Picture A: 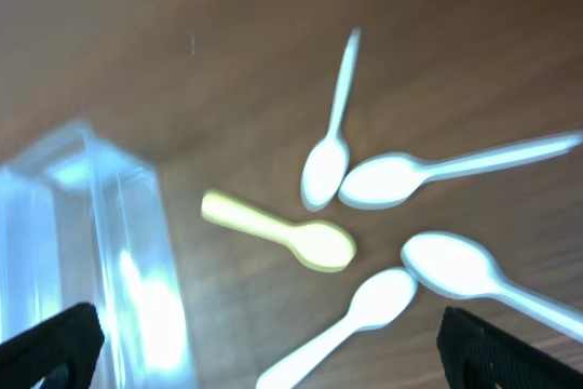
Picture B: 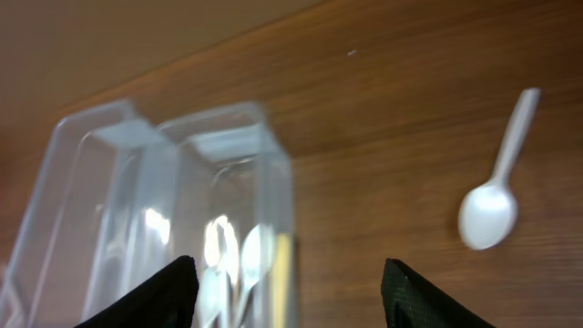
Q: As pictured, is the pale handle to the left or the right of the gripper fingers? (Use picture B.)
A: right
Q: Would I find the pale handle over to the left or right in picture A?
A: right
